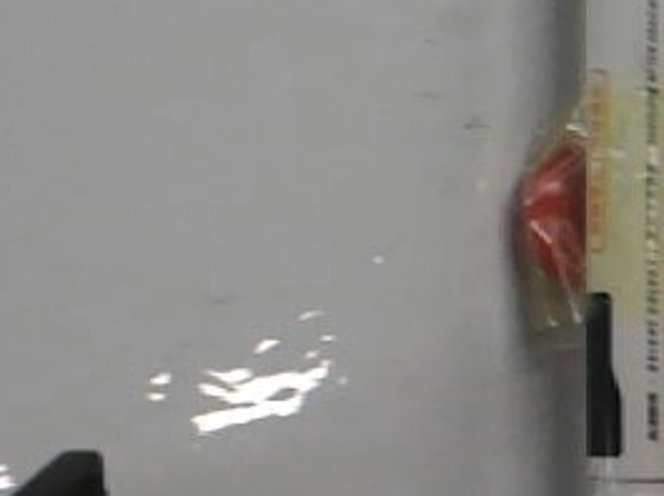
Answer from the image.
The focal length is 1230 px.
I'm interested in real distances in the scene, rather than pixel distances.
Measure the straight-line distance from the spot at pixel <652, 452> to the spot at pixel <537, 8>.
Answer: Around 92 mm, point to point.
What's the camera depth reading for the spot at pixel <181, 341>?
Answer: The camera is 213 mm from the spot at pixel <181, 341>.
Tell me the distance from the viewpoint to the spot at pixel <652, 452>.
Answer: I'd estimate 210 mm.
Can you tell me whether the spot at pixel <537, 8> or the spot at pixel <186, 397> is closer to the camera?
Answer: The nearer one is the spot at pixel <186, 397>.
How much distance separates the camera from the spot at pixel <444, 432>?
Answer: Maybe 227 mm.
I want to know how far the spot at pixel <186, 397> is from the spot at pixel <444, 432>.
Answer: About 48 mm apart.
